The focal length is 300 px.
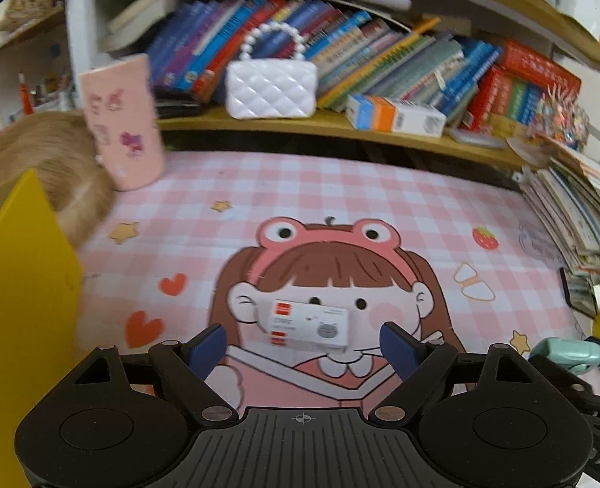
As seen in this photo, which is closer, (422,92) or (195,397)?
(195,397)

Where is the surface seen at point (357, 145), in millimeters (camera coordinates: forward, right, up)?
(450, 91, 158)

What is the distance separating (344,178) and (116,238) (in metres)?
0.271

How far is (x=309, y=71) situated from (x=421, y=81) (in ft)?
0.586

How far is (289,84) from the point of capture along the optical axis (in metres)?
0.353

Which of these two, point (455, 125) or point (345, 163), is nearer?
point (345, 163)

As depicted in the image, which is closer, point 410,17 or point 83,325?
point 83,325

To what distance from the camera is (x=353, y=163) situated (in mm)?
386

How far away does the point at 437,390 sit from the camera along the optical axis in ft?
0.228

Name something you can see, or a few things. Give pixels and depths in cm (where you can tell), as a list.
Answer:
- yellow panel (22,299)
- pink checked desk mat (342,204): 31.6 cm
- small white box (309,325): 19.1 cm

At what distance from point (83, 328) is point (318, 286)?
0.200m

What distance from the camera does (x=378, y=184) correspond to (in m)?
0.352

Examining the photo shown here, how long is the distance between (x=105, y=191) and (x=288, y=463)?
351 mm

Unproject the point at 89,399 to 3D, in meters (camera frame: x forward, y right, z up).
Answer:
(0.054, -0.055, -0.039)

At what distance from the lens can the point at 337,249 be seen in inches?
10.48

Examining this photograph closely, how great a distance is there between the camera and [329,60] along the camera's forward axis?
0.370 metres

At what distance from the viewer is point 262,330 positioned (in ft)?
0.662

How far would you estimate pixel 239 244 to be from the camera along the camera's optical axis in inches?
10.36
